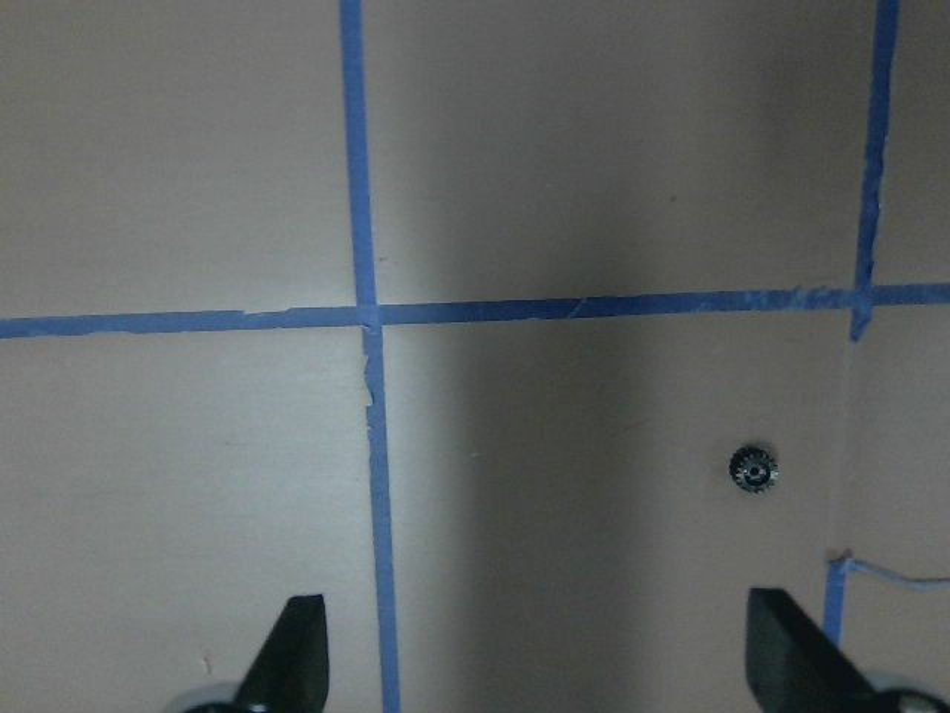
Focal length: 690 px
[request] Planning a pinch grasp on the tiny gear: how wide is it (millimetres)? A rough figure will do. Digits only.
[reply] 26
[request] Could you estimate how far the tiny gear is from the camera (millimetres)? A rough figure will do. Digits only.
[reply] 354
